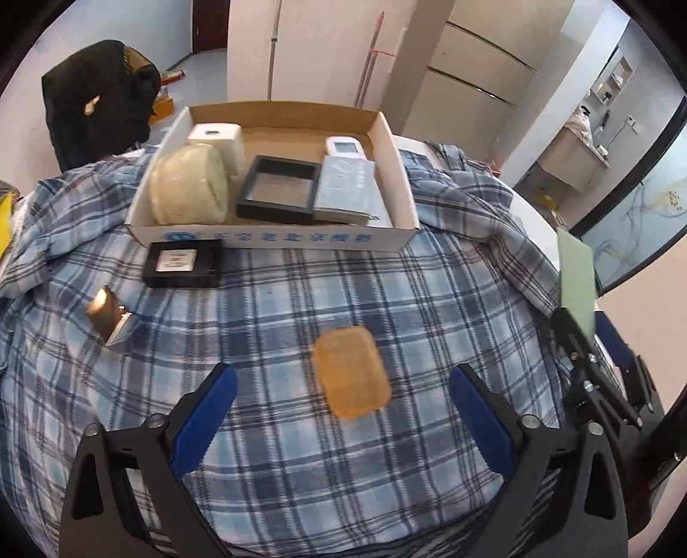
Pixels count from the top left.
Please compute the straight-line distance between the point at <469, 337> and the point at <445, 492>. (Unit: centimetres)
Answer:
13.8 centimeters
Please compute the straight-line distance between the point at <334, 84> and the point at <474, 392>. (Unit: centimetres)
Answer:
165.6 centimeters
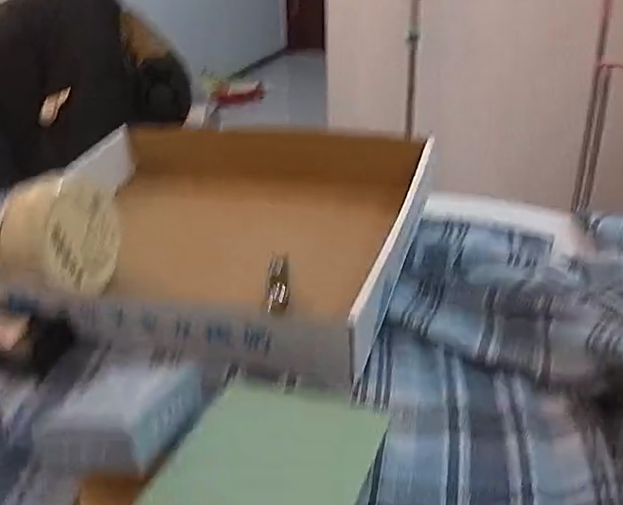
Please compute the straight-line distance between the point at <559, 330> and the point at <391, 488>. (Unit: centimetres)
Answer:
10.3 centimeters
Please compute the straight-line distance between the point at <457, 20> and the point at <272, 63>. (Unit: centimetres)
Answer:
279.5 centimeters
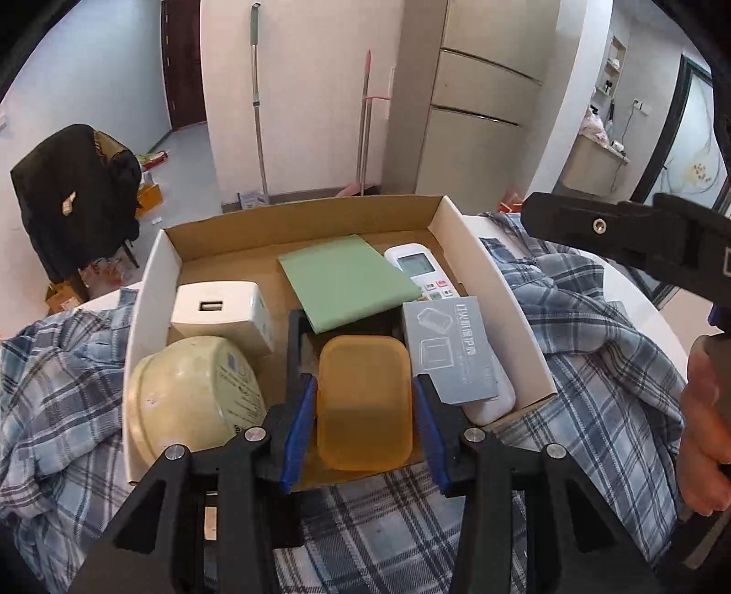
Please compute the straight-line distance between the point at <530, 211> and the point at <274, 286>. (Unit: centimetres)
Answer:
17.1 centimeters
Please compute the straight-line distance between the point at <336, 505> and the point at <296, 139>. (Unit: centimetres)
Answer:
150.7 centimeters
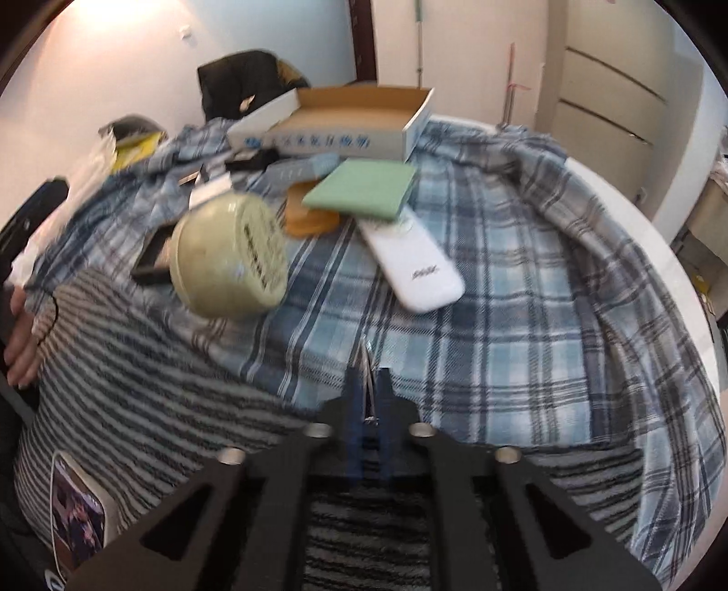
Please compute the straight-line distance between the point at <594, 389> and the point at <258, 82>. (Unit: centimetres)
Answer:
167.1 centimeters
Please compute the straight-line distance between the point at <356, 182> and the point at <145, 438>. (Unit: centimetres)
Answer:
22.7 centimeters
